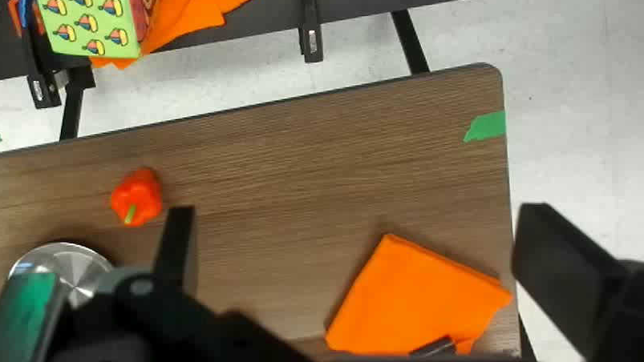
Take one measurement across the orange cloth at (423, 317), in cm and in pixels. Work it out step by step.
Physical span ≈ 16.0 cm
Edges: (349, 286), (477, 340)
Span in the image = √((477 − 349)² + (340 − 286)²) = 139 px
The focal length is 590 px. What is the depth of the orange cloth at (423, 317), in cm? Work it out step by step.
Depth = focal length × physical span / span in the image = 590 × 16.0 / 139 = 67.9 cm
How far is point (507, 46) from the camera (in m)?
1.241
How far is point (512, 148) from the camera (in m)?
1.315
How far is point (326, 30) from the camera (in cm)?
125.4
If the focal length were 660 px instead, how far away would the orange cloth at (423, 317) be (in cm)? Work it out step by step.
Depth = focal length × physical span / span in the image = 660 × 16.0 / 139 = 76.0 cm
